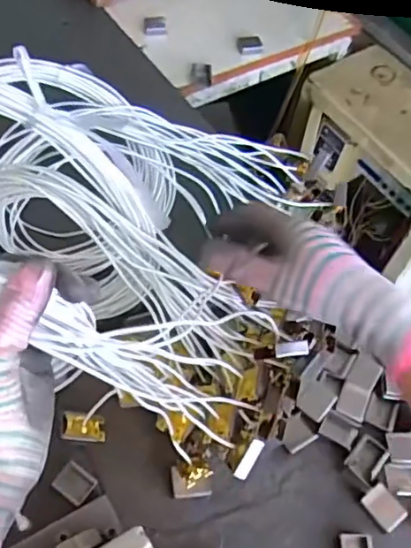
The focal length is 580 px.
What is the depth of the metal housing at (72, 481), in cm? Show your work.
Edge pixels: (60, 471), (89, 496)
Actual size ≈ 3.2 cm
Apparent size = √((89 - 60)² + (496 - 471)²) = 38 px
Depth = focal length · actual size / apparent size = 580 · 3.2 / 38 = 48.8 cm
